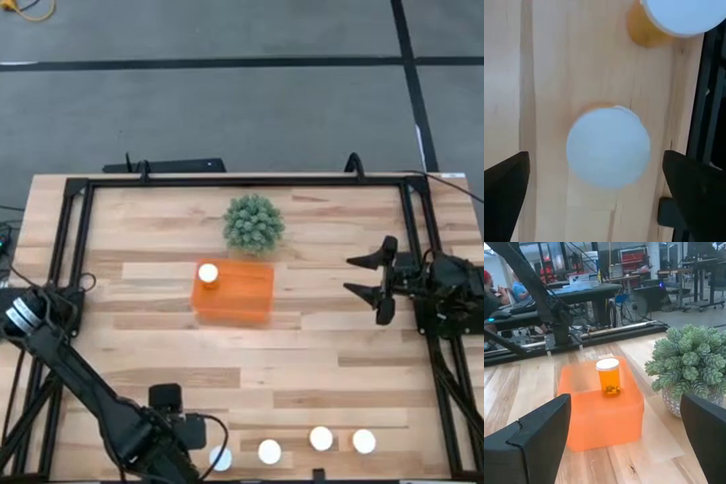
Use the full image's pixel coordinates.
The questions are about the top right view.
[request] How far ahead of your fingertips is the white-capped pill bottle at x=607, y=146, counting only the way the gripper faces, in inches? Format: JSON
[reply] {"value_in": 0.2}
